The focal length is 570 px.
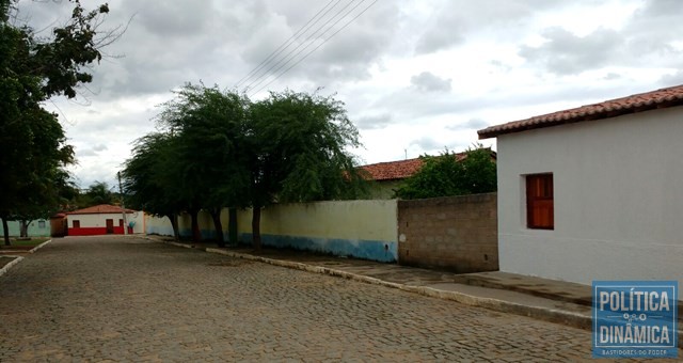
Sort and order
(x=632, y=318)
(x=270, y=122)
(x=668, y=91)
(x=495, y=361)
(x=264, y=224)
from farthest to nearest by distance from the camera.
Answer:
(x=264, y=224), (x=270, y=122), (x=668, y=91), (x=632, y=318), (x=495, y=361)

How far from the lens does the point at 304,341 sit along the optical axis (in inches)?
282

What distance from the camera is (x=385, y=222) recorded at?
671 inches

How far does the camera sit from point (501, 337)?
23.5 feet

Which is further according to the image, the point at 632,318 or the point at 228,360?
the point at 632,318

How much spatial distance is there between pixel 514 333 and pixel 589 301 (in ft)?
6.84

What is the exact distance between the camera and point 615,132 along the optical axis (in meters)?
9.72

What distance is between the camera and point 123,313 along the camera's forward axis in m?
9.60

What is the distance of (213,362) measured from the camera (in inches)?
246

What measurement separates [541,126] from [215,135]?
41.9ft

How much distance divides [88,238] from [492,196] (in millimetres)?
47806

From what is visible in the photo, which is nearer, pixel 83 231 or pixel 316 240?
pixel 316 240

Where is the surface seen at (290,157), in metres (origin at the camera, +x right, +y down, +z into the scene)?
(-1.81, -0.86, 20.41)

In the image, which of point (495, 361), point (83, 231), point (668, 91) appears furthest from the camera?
point (83, 231)

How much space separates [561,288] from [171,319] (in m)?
6.62

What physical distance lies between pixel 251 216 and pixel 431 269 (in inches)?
592

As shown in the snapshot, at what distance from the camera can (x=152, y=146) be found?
3425 cm

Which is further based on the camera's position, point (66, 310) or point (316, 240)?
point (316, 240)

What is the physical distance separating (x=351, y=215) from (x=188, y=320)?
10583 mm

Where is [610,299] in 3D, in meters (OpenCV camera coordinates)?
(4.22, 1.85, 8.95)

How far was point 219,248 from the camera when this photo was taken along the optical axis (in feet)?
91.5

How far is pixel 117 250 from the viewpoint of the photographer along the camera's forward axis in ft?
98.0

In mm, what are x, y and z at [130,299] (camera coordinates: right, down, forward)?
(-4131, 2311, 11211)
